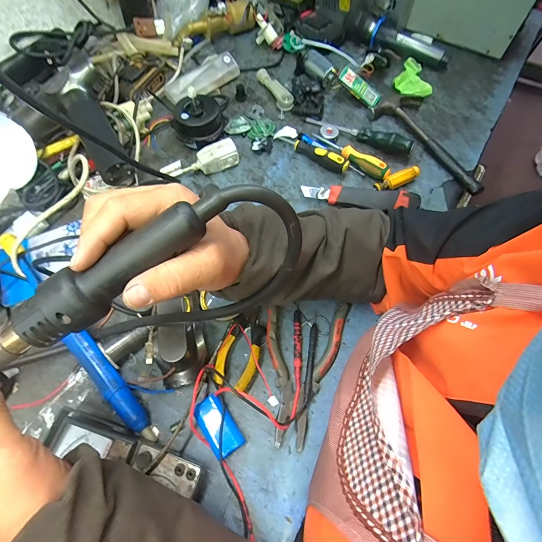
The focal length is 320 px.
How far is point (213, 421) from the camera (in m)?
0.368
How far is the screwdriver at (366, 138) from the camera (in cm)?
56.5
